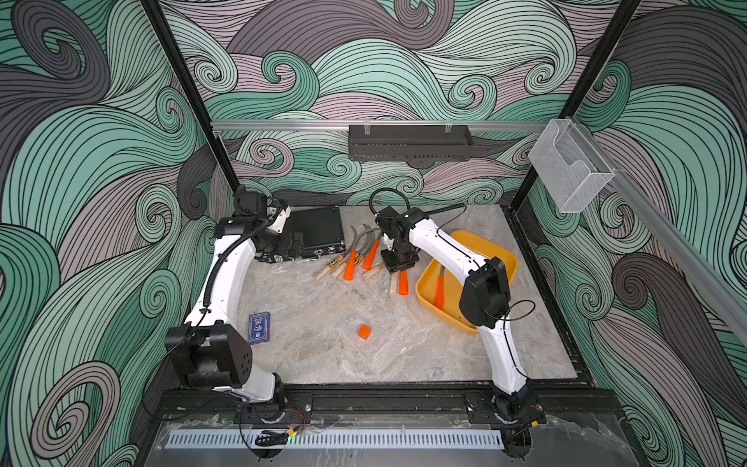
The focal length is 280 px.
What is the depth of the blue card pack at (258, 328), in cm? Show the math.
Real size: about 10.0 cm
Endpoints: (258, 311), (258, 344)
Apparent size = 344 - 311 = 33 px
Distance from the camera = focal length * real size / apparent size = 280 * 10.0 / 33 = 84.8 cm
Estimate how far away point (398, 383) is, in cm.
81.6
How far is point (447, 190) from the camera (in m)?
1.226
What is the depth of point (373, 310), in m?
0.931
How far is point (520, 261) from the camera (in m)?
1.058
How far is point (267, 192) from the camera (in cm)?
122.7
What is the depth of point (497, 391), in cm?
66.6
